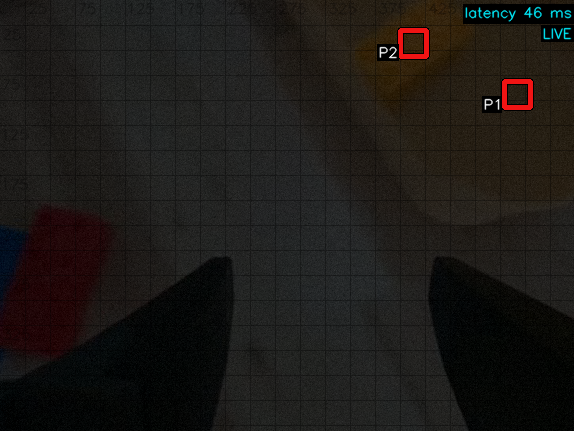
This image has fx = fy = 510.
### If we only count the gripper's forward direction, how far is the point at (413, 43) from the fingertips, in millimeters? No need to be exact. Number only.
178

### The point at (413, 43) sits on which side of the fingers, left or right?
right

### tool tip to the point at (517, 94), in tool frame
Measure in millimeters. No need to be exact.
right by 114 / up by 8 / forward by 181

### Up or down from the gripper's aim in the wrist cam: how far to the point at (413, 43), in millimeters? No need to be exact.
up by 35

